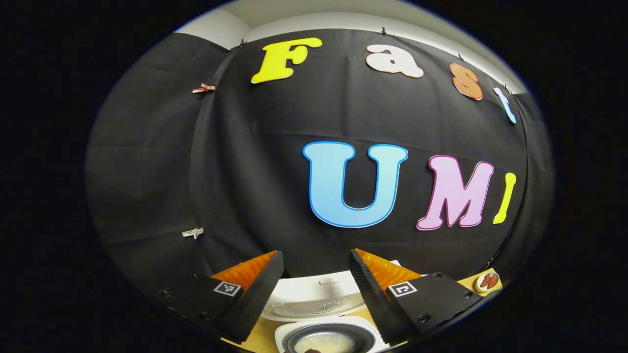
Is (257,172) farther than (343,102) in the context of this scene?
Yes

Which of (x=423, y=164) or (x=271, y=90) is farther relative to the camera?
(x=271, y=90)

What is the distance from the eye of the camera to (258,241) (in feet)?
1.691

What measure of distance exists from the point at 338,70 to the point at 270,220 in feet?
2.128

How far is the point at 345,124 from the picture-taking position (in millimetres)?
448

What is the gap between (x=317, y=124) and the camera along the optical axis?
0.463 m

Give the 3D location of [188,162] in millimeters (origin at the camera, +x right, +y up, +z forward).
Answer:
(-511, 81, 483)

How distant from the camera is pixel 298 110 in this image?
1.542 feet

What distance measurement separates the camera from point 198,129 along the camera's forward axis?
0.488 metres

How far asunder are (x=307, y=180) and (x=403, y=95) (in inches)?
18.26

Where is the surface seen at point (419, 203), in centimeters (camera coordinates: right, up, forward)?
(34.2, -8.7, 42.3)

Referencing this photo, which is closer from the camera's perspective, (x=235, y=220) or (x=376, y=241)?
(x=376, y=241)

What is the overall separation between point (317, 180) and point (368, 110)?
30.4 centimetres

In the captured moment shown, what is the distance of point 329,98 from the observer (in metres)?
0.447

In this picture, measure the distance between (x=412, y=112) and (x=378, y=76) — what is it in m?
0.187

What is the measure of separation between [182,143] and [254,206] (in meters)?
0.423

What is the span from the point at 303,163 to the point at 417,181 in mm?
371

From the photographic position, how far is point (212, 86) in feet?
1.564

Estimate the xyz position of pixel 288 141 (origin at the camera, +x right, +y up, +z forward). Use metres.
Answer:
(-0.084, 0.139, 0.485)

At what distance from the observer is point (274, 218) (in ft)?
1.633

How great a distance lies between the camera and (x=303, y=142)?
47.7cm
